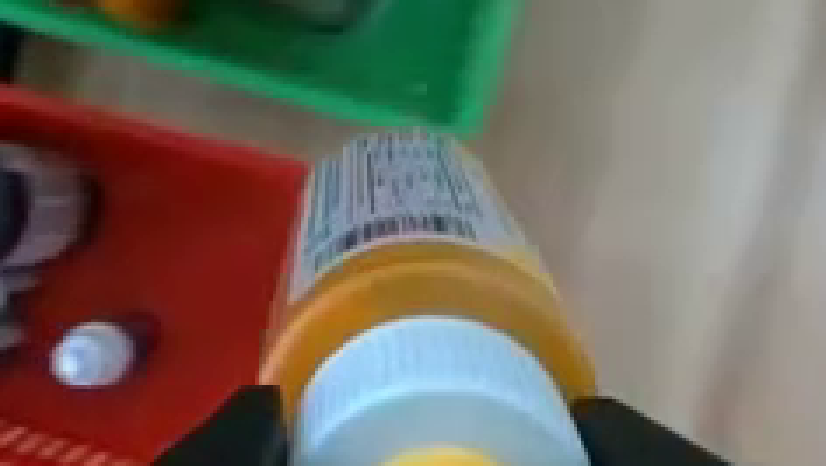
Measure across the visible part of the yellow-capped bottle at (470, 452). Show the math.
Real size ≈ 2.3 cm
Edge pixels: (294, 457), (581, 449)
Size in pixels = sqrt((581 - 294)^2 + (457 - 449)^2) = 287 px
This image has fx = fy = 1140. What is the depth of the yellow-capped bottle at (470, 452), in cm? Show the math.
Distance = focal length * real size / size in pixels = 1140 * 2.3 / 287 = 9.1 cm
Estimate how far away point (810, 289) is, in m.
0.327
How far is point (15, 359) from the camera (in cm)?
36.0
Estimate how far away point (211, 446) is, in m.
0.093
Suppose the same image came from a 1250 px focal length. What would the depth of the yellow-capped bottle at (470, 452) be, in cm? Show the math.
Distance = focal length * real size / size in pixels = 1250 * 2.3 / 287 = 10.0 cm
